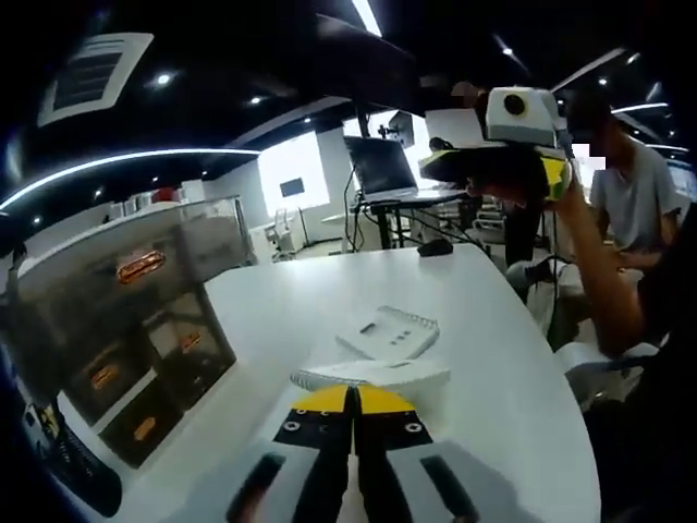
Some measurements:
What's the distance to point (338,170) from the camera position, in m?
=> 4.32
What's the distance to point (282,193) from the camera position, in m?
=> 4.60
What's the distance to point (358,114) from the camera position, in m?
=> 0.71
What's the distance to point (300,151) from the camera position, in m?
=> 4.31
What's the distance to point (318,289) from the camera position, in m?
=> 0.48
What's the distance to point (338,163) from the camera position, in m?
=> 4.28
